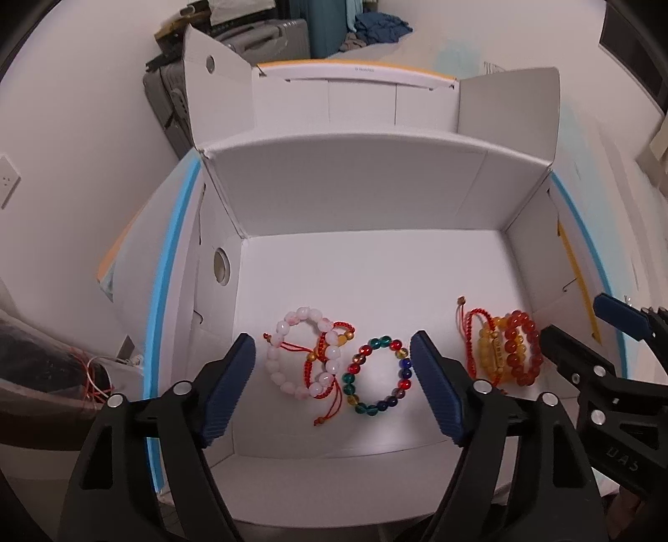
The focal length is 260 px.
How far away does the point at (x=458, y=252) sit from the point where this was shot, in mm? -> About 262mm
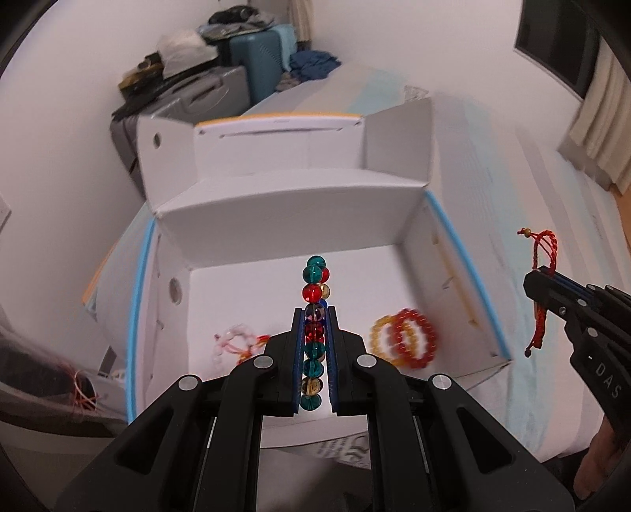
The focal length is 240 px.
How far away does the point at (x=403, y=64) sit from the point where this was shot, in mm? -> About 804mm
